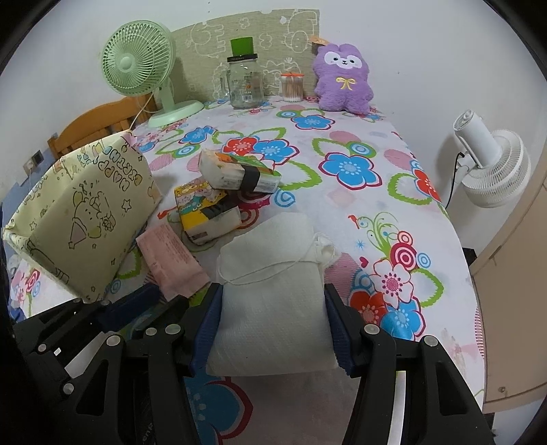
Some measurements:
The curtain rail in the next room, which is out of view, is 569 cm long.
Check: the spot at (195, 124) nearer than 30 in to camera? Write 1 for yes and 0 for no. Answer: 1
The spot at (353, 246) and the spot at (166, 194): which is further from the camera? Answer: the spot at (166, 194)
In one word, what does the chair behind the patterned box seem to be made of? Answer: Wood
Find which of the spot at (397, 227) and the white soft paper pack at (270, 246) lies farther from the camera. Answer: the spot at (397, 227)
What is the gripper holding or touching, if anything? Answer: A soft white pack
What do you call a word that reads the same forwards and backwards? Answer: A palindrome
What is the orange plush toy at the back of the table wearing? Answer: It's purple, with a yellow bow.
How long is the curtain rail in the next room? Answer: The curtain rail is 569 cm long.
